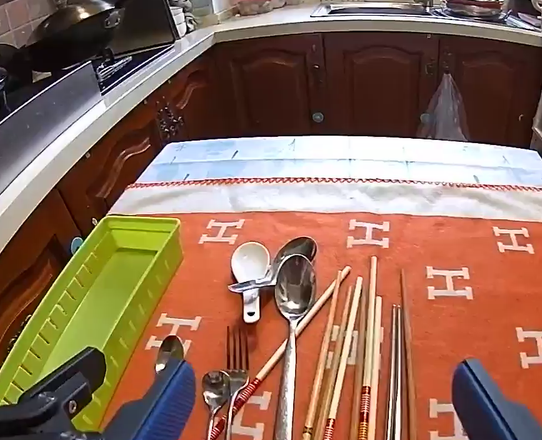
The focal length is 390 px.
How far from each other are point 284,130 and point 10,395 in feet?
3.85

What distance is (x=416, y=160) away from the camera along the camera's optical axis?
1.753 feet

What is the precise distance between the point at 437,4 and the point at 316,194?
1327mm

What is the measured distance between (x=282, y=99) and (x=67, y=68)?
0.70 metres

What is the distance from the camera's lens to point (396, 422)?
0.25 metres

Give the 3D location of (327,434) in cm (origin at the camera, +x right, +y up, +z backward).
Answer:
(3.9, -15.7, -24.8)

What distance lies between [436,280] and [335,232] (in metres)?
0.13

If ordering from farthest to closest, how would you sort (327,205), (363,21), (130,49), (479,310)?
1. (130,49)
2. (363,21)
3. (327,205)
4. (479,310)

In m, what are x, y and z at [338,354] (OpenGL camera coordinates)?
(0.055, -0.113, -0.303)

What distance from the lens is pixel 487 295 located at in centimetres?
32.4

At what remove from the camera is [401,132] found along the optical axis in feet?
4.02

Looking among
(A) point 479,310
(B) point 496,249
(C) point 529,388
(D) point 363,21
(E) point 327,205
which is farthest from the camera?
(D) point 363,21

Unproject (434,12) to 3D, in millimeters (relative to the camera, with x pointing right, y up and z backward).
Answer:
(569, 793, -1178)

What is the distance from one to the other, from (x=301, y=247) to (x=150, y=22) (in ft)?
3.32

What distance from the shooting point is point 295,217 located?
0.46 metres

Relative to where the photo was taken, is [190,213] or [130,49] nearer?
[190,213]

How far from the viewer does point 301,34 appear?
1.10 meters

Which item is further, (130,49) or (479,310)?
(130,49)

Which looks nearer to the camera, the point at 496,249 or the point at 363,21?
the point at 496,249

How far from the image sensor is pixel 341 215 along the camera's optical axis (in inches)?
17.77

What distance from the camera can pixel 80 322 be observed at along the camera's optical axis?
37.7 centimetres

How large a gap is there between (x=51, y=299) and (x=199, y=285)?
6.63 inches

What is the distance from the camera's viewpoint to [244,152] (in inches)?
24.44
